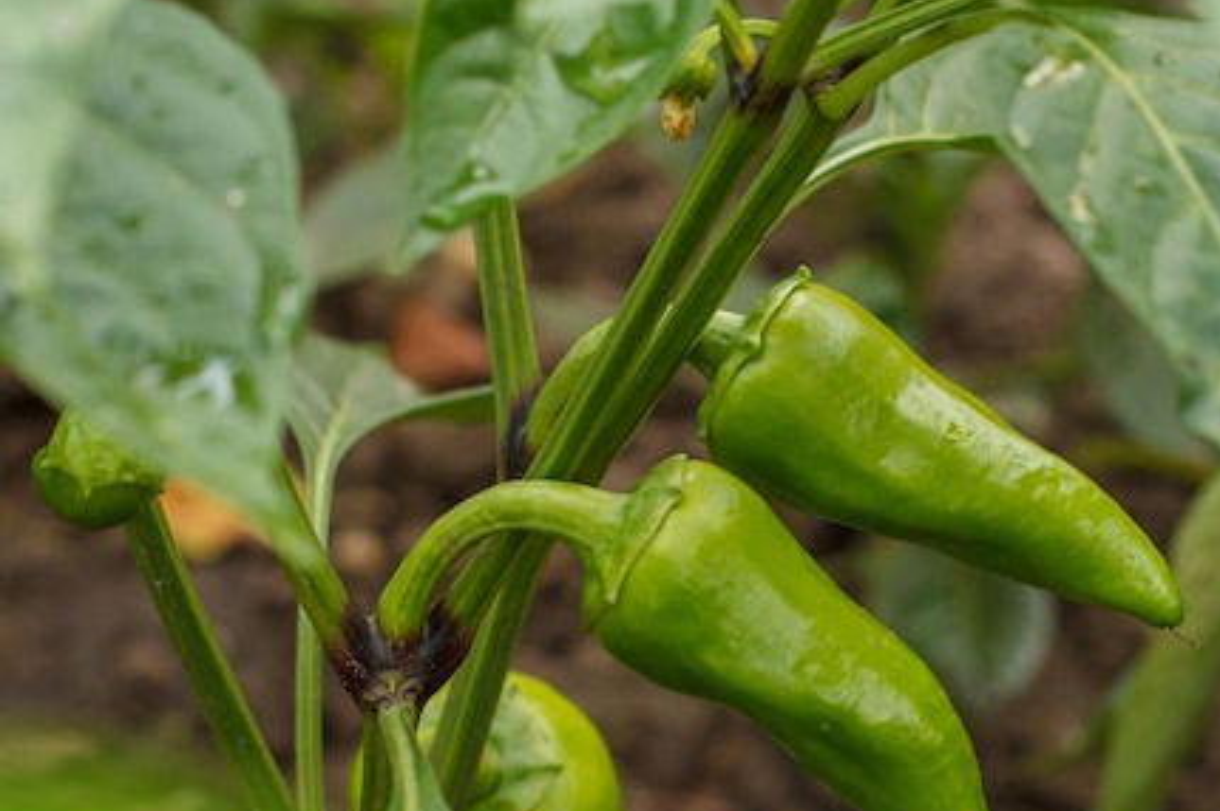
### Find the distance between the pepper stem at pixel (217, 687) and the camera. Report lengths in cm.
58.3 cm

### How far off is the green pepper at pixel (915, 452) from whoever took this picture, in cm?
56.2 cm

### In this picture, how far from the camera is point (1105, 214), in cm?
51.5 cm

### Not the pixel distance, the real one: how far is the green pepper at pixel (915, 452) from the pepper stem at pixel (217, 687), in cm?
12.3 cm

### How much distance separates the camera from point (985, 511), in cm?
56.2 cm

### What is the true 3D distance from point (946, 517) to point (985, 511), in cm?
0.6 cm

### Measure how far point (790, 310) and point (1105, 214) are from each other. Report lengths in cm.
6.3 cm

